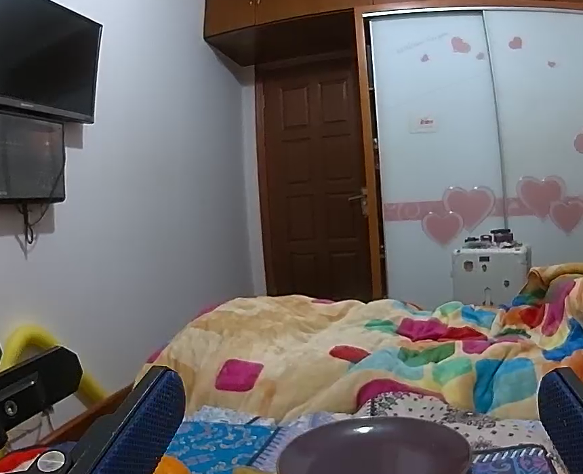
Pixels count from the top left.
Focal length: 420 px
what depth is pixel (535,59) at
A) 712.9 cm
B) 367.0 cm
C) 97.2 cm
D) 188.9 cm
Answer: D) 188.9 cm
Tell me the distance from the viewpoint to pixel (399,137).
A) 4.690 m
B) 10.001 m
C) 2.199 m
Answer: C) 2.199 m
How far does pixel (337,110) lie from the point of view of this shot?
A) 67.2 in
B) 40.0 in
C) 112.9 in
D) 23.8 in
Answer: C) 112.9 in
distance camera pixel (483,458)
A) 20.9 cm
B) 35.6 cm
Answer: B) 35.6 cm
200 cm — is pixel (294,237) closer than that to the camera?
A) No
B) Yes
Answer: A) No
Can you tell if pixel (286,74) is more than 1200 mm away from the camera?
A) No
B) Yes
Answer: B) Yes
